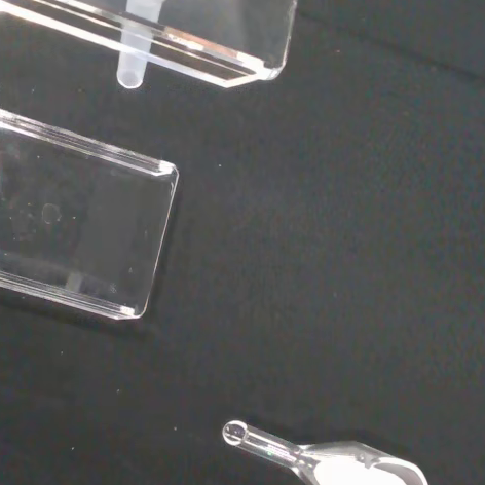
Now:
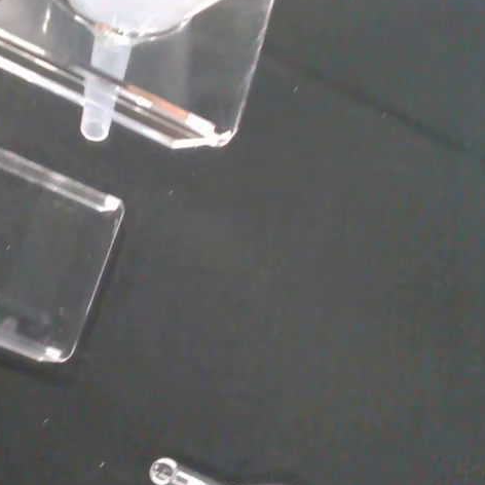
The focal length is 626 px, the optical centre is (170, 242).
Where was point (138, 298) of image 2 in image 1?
[200, 255]
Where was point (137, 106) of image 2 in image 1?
[188, 50]
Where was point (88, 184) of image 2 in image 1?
[141, 153]
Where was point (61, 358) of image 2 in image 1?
[135, 314]
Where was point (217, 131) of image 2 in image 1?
[267, 65]
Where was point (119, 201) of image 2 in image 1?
[172, 166]
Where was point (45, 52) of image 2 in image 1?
[101, 11]
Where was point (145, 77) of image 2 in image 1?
[194, 23]
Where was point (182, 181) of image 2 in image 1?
[231, 140]
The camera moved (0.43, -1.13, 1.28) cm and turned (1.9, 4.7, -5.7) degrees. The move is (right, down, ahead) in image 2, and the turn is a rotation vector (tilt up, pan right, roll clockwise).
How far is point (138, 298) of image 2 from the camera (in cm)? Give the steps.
Match in image 1: (200, 255)
Lens distortion: small
Without the rotation = (200, 255) rotated by (-1.9, -4.7, 5.7) degrees = (146, 276)
Shift in y = 276 - 298 = -22 px
Pixels from centre = 276 - 242 = 34 px
Depth = (focal length · move down - pixels from centre · move ahead) / shift = (626 · (-1.13) - 34 · 1.28) / (-22) = (-707.38 - 43.52) / (-22) = -750.9 / (-22) = 34.1 cm
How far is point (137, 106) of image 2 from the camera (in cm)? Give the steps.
Match in image 1: (188, 50)
Lens distortion: small
Without the rotation = (188, 50) rotated by (-1.9, -4.7, 5.7) degrees = (155, 73)
Shift in y = 73 - 106 = -33 px
Pixels from centre = 73 - 242 = -169 px
Depth = (focal length · move down - pixels from centre · move ahead) / shift = (626 · (-1.13) - (-169) · 1.28) / (-33) = (-707.38 - (-216.32)) / (-33) = -491.06 / (-33) = 14.9 cm
